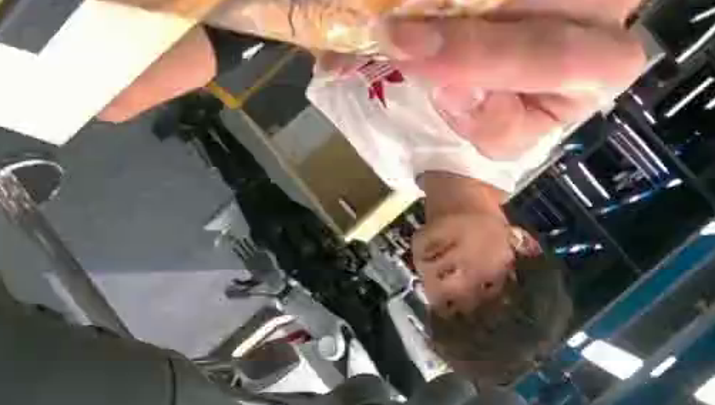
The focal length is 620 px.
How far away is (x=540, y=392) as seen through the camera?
3.87 m

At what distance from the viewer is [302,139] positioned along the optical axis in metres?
2.94

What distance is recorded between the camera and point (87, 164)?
2164mm

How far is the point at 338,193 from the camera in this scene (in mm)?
2568

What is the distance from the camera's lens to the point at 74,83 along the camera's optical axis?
23.03 inches

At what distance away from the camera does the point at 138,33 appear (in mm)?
587

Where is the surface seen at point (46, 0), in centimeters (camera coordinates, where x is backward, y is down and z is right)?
(-47.0, -15.1, -23.3)

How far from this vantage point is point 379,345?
1895mm

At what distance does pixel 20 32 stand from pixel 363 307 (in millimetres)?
1585

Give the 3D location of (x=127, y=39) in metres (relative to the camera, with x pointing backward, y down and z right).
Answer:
(-0.582, -0.152, -0.214)

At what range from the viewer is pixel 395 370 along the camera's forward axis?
1859 mm

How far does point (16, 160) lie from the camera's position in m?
1.90

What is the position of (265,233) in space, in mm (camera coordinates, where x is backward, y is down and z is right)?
(-2027, 101, -300)
